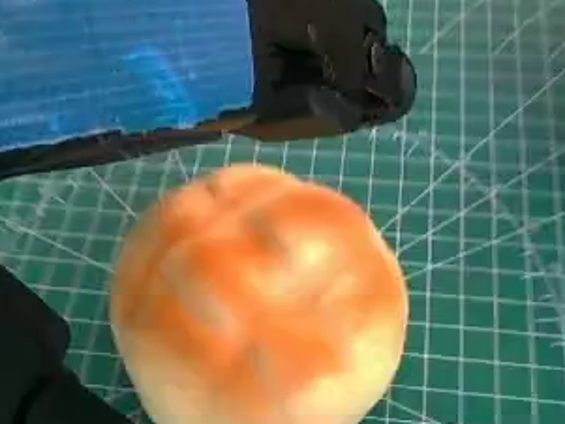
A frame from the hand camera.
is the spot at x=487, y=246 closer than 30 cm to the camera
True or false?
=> True
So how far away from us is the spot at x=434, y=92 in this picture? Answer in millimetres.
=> About 255 mm
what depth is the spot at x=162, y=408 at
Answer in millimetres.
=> About 164 mm
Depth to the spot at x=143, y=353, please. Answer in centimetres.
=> About 16 cm
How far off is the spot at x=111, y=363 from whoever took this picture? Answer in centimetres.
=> About 21 cm
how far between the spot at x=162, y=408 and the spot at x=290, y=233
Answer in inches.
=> About 2 in
